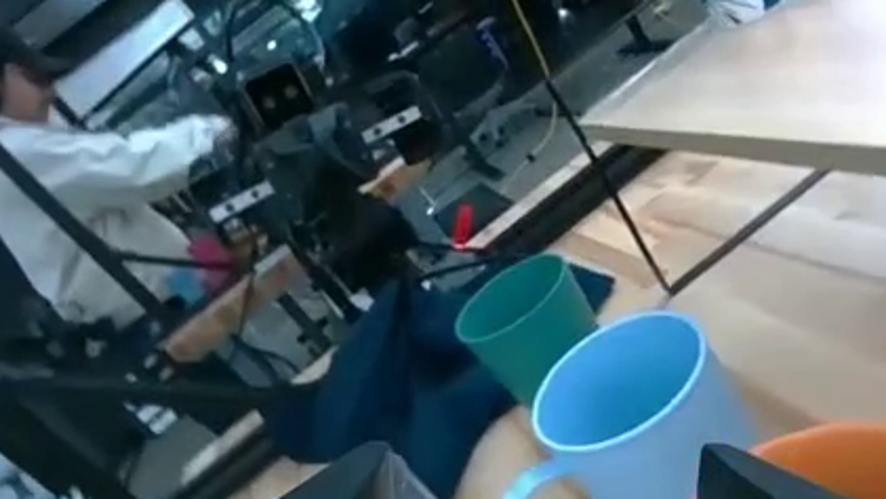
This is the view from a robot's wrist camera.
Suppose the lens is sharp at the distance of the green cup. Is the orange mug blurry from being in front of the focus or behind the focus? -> In front of the focus.
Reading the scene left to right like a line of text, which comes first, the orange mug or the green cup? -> The green cup.
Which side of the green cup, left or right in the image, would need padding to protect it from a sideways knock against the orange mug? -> Right.
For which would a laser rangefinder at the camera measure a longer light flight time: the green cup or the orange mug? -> The green cup.
